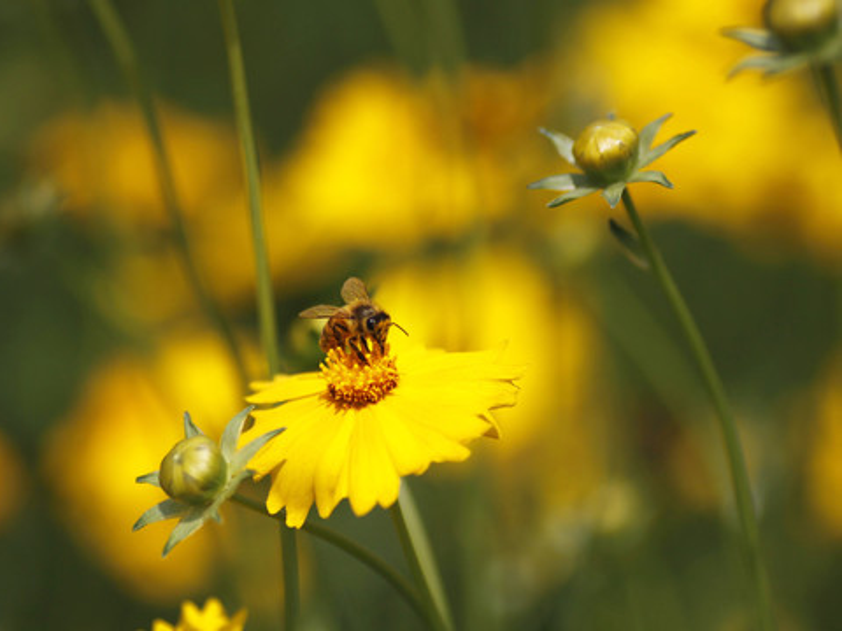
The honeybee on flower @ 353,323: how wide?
Width-wise, the honeybee on flower @ 353,323 comes in at 10 mm.
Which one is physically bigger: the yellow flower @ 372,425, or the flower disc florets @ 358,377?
When the yellow flower @ 372,425 is compared to the flower disc florets @ 358,377, the one with the greater longest dimension is the yellow flower.
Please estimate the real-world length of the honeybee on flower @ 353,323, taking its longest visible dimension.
The longest measurement of the honeybee on flower @ 353,323 is around 16 mm.
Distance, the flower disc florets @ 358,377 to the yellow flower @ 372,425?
The flower disc florets @ 358,377 and the yellow flower @ 372,425 are 11 mm apart.
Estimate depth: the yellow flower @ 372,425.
In camera coordinates, the yellow flower @ 372,425 has a depth of 273 mm.
